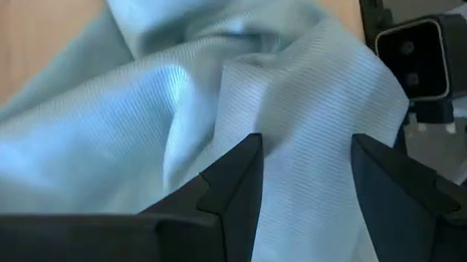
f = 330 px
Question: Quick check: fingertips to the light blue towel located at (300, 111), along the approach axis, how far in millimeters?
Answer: 11 millimetres

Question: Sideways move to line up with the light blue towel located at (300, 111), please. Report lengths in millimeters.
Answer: left by 2 millimetres

